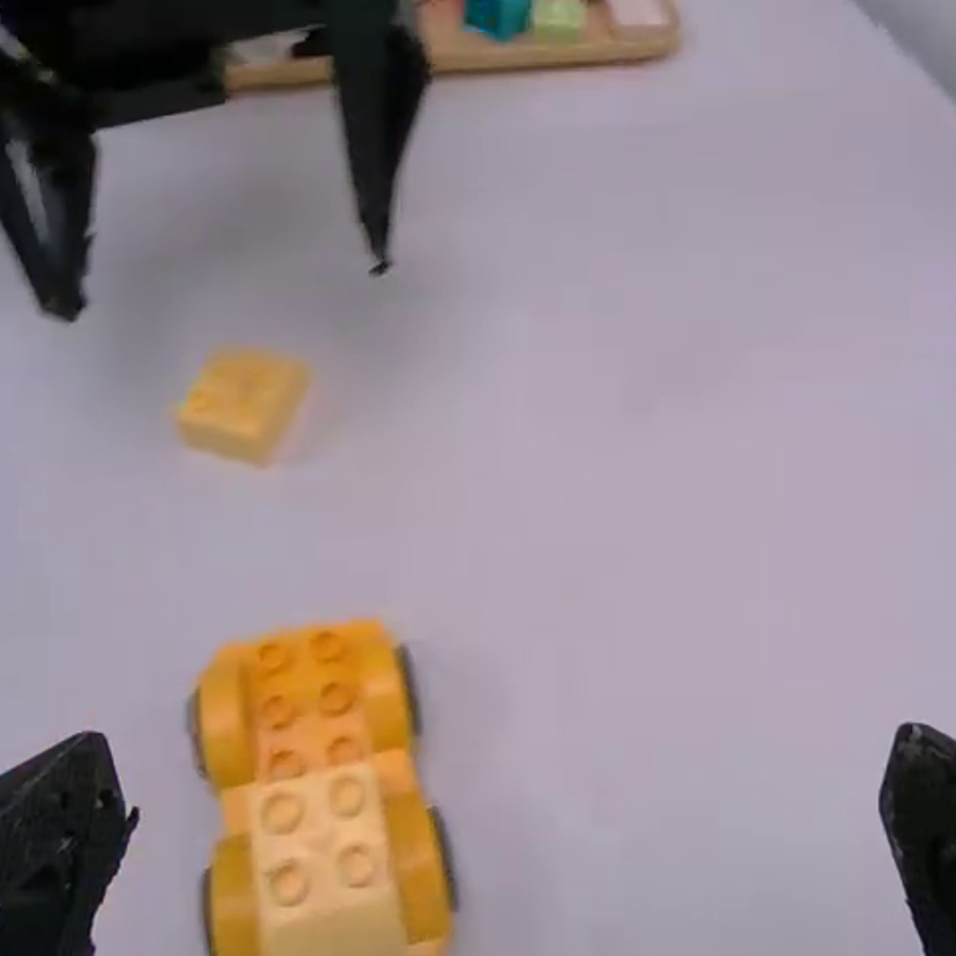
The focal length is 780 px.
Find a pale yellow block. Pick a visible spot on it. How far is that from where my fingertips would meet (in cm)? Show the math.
Where the fingertips would meet: pixel (504, 773), depth: about 9.5 cm
Pale yellow block: pixel (241, 403), depth: about 27.7 cm
Ahead = object depth - fingertip depth = 27.7 - 9.5 = 18.2 cm
Right of the fingertips: about -9.2 cm
Down from the fingertips: about -6.5 cm
Distance = sqrt(ahead^2 + right^2 + down^2) = sqrt(18.2^2 + (-9.2)^2 + (-6.5)^2) = 21.4 cm
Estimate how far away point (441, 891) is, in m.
0.186
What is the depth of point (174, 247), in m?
0.348
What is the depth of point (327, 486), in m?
0.284
